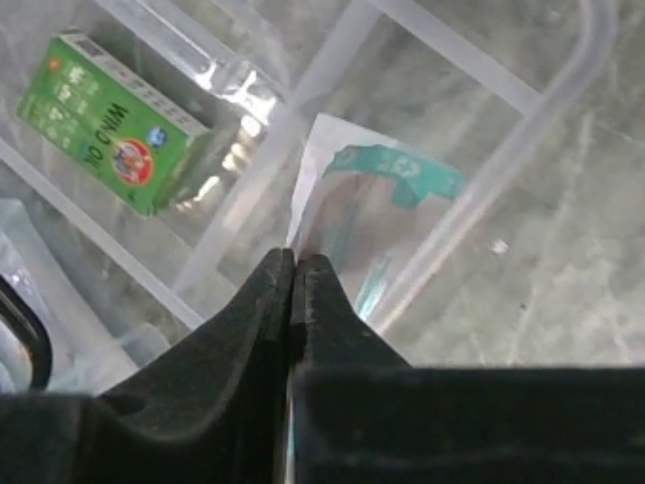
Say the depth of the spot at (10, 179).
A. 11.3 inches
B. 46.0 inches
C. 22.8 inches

A. 11.3 inches

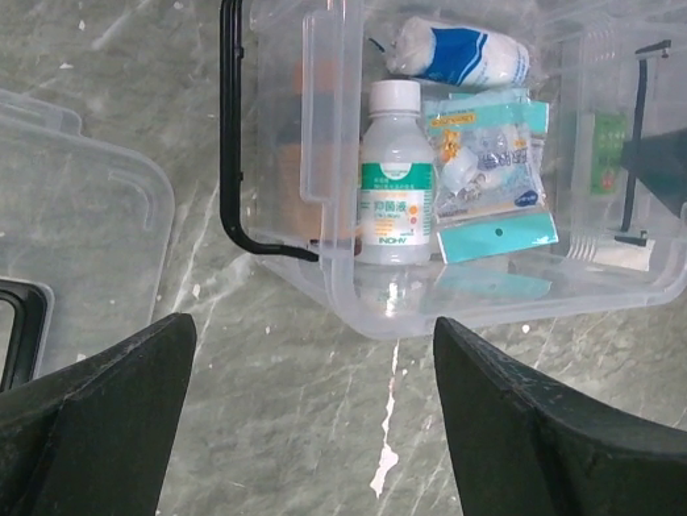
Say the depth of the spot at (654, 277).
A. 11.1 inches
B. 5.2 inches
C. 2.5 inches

A. 11.1 inches

